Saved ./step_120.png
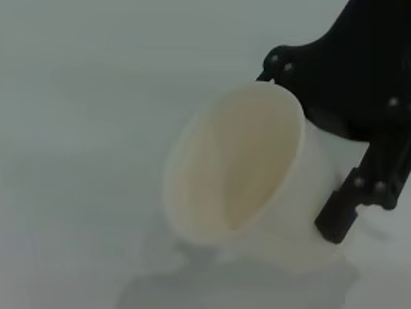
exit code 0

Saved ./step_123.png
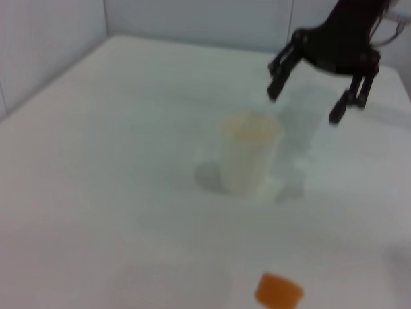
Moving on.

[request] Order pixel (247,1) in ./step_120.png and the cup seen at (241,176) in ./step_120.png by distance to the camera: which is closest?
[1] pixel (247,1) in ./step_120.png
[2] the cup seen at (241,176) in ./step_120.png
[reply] [2] the cup seen at (241,176) in ./step_120.png
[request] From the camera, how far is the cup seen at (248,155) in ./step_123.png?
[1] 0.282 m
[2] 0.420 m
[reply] [2] 0.420 m
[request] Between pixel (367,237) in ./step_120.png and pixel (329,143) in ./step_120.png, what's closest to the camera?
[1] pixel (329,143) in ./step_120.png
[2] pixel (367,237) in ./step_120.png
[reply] [1] pixel (329,143) in ./step_120.png
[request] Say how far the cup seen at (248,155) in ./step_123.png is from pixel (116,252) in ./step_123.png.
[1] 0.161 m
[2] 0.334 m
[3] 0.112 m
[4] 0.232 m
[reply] [1] 0.161 m
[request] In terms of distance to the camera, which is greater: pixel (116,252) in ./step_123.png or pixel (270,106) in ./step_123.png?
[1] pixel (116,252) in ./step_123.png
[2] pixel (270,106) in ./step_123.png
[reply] [2] pixel (270,106) in ./step_123.png
